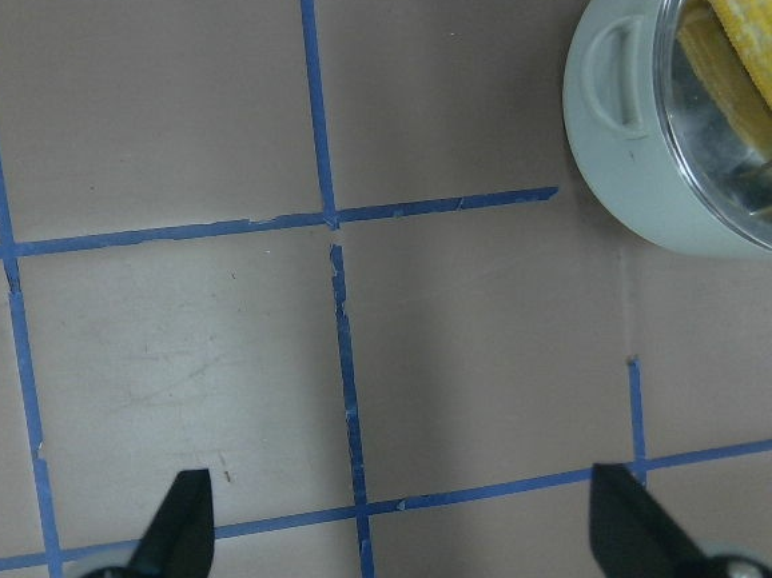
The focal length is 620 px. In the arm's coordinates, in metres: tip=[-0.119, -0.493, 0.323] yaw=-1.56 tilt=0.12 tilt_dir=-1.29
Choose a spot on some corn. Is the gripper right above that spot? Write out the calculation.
Corn: pixel (713, 60)
Spot straight below the gripper: (318, 302)
Gap right in the picture ≈ 0.295 m
Gap up in the picture ≈ 0.179 m
Picture right, in the arm's axes = (cos(yaw), sin(yaw)) = (cos(-1.56), sin(-1.56)) = (0.011, -1.000)
Picture up, in the arm's axes = (-sin(yaw), cos(yaw)) = (1.000, 0.011)
Move = gap right · picture right + gap up · picture up = 0.295 · (0.011, -1.000) + 0.179 · (1.000, 0.011) = (0.182, -0.293) m
Target = tip + move = (-0.119, -0.493) + (0.182, -0.293) = (0.063, -0.786) m
Length of the move = √(0.182² + (-0.293)²) = 0.345 m
Lined up (within 0.02 m)? 0.345 ≥ 0.02, so no
